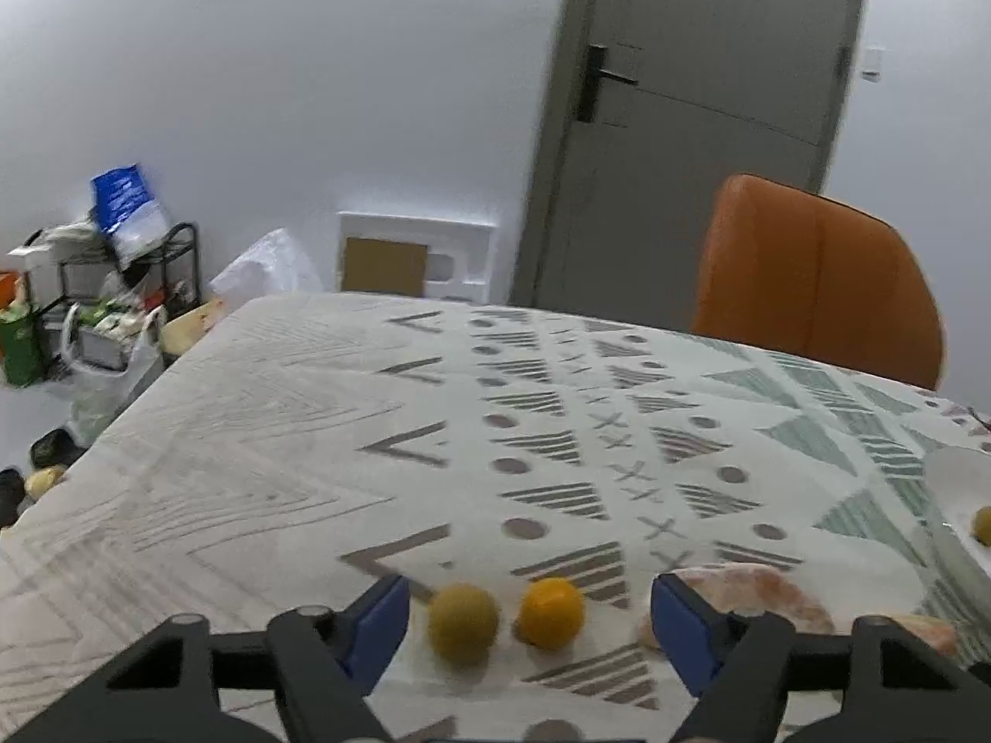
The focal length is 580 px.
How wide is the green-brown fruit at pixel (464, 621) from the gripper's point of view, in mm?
23 millimeters
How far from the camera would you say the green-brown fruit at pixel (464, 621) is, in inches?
7.1 inches
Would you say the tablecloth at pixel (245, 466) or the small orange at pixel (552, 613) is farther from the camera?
The tablecloth
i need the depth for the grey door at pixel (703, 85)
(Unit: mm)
1346 millimeters
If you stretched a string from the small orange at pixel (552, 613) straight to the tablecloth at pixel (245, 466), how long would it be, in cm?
15.7 centimeters
